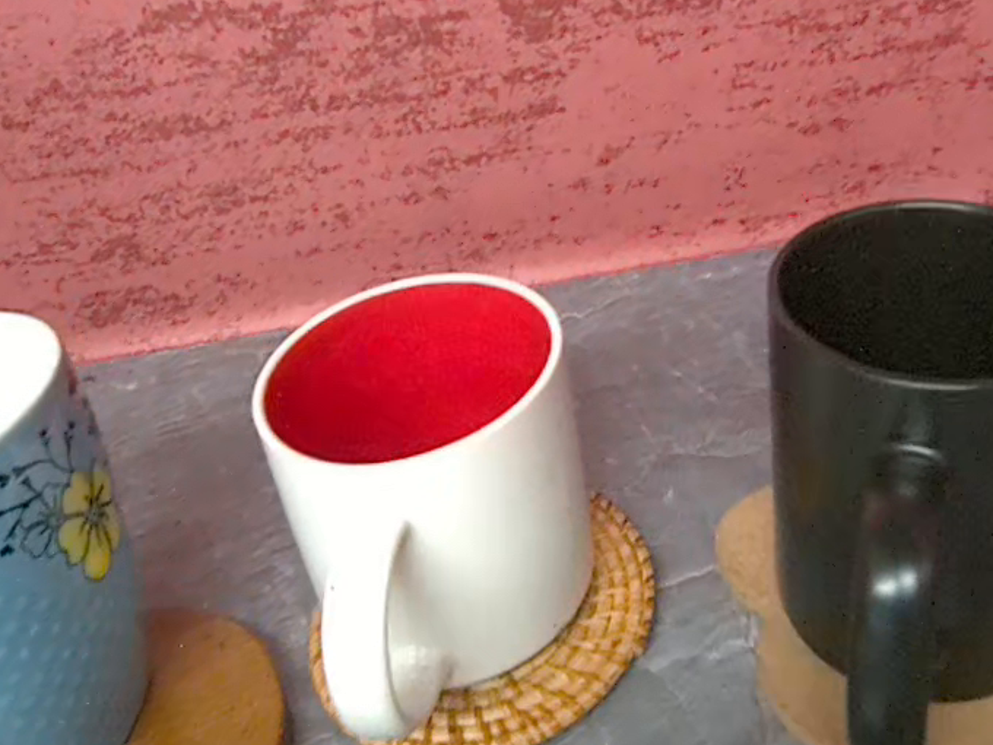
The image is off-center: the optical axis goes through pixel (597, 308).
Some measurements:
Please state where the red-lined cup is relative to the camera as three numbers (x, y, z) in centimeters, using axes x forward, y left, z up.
(23.8, 3.7, -4.5)
